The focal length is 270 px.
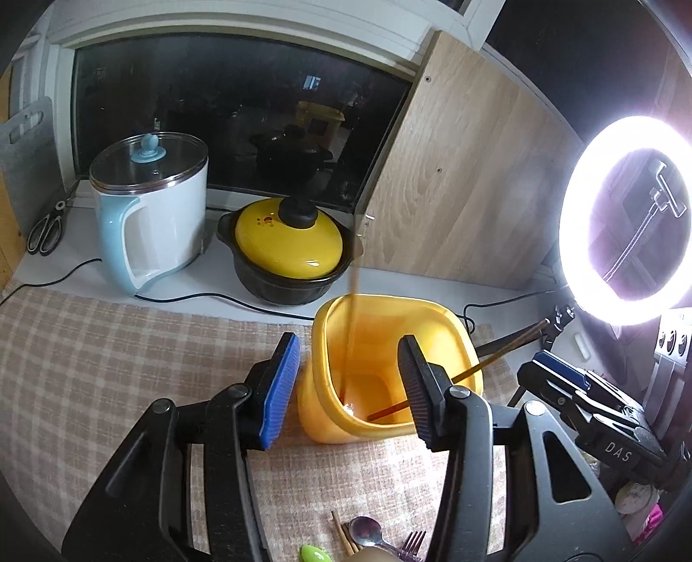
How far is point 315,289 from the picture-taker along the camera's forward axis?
318mm

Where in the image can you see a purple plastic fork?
(410,545)

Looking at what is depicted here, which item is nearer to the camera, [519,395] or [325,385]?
[325,385]

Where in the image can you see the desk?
[87, 346]

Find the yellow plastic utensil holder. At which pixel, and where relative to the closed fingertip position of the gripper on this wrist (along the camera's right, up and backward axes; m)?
(432, 329), offset (0.085, -0.020, -0.121)

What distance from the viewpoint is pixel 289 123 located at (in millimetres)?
382

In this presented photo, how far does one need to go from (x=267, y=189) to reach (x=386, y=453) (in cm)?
46.6

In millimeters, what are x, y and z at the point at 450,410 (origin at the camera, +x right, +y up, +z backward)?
(30, -40, -67)

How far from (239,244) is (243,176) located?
0.210m

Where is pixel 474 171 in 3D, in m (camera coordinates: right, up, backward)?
(0.210, 0.169, -0.384)

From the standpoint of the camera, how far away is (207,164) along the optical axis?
0.283 metres

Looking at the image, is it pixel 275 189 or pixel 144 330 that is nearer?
pixel 144 330

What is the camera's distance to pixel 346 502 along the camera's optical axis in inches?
7.94

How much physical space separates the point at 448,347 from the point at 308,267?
0.175 m

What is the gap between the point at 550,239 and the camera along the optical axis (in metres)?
0.537

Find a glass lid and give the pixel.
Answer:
[153,174]

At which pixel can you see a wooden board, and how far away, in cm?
(454, 172), 38.0 cm

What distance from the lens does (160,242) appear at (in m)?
0.260

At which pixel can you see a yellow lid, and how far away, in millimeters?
[287, 250], 298 millimeters

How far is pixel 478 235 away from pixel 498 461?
41.1 centimetres

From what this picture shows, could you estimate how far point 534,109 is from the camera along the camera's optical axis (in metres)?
0.313

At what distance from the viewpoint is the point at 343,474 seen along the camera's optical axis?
0.225m

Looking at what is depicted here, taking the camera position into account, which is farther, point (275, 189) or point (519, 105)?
point (275, 189)
